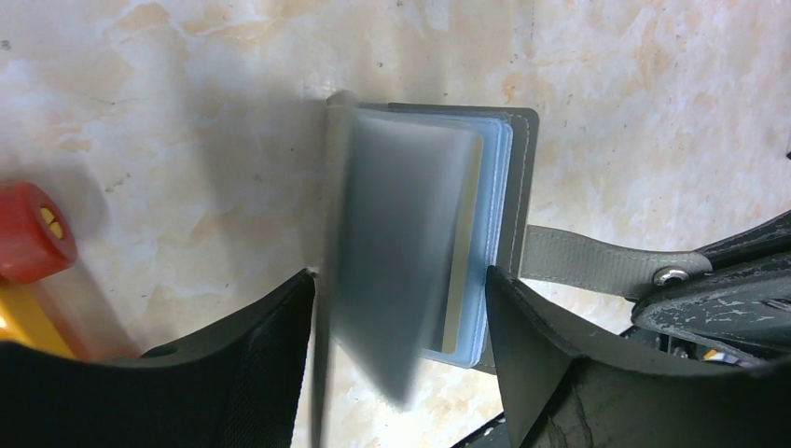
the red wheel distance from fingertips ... 107 mm
